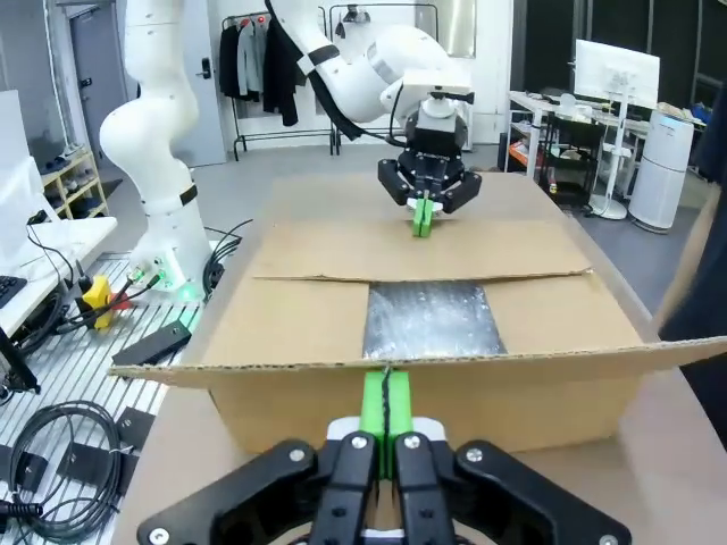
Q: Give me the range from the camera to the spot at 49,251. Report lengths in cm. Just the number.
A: 83.7
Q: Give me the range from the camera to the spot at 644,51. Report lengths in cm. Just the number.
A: 323.5
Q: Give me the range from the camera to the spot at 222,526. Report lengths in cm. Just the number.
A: 7.8
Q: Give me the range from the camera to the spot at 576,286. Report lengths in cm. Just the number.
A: 35.3
